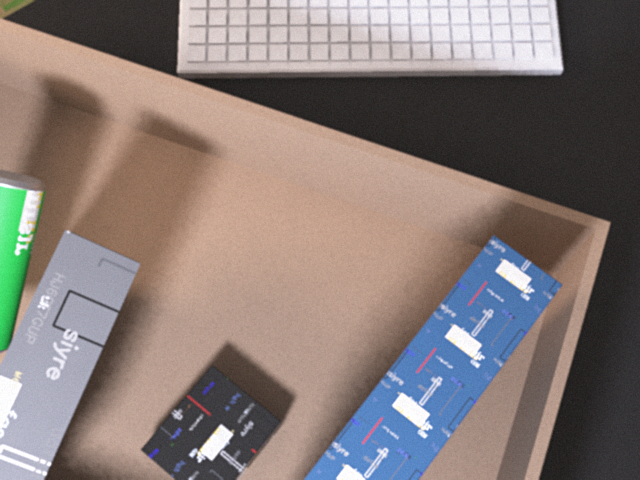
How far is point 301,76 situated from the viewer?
0.862 metres

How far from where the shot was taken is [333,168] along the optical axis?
0.763 meters

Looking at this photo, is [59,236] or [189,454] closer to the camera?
[189,454]

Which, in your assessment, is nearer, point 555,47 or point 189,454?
point 189,454

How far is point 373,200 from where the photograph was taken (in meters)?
0.797

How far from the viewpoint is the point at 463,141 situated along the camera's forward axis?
845 mm

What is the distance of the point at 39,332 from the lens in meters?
0.624

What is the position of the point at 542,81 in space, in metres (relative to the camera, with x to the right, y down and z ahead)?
(0.209, -0.149, 0.866)

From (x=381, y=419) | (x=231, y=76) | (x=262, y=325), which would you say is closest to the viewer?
(x=381, y=419)

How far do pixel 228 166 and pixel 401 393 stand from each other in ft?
1.099

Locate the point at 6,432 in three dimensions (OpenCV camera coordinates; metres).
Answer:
(-0.206, 0.126, 0.605)

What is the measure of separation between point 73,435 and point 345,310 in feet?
0.812

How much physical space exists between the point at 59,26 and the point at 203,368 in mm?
363

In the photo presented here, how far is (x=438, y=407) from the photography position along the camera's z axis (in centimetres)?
56.9

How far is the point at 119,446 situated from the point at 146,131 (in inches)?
11.06

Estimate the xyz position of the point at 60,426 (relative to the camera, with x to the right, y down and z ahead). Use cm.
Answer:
(-17.4, 12.5, 61.7)

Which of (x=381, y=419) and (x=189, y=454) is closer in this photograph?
(x=381, y=419)

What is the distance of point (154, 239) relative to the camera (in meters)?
0.810

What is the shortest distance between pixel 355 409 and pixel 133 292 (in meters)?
0.215

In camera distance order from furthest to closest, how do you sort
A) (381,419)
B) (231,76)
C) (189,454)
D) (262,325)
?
(231,76) → (262,325) → (189,454) → (381,419)

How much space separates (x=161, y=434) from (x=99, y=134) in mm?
285

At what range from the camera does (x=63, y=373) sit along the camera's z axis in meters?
0.624

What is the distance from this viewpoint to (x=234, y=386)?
2.433ft
